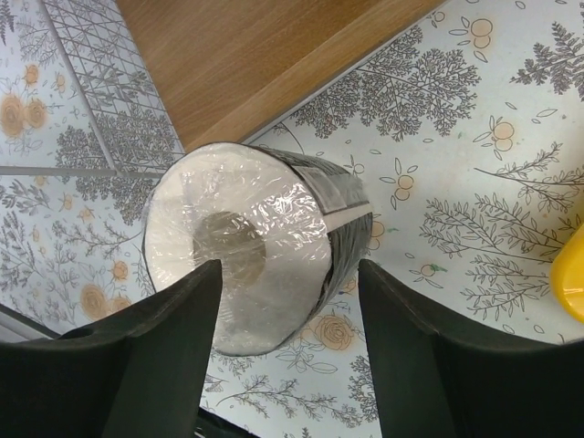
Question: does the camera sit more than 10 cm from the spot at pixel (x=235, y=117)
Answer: Yes

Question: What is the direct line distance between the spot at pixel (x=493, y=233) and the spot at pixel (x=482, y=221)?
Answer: ~0.9 cm

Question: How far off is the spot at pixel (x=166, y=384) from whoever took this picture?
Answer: ~8.6 cm

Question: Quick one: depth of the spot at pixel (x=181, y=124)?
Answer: ~27.6 cm

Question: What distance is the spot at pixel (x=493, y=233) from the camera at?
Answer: ~21.2 cm

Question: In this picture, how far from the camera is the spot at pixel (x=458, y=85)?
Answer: ~21.0 cm

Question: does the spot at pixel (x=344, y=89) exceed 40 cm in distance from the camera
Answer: No

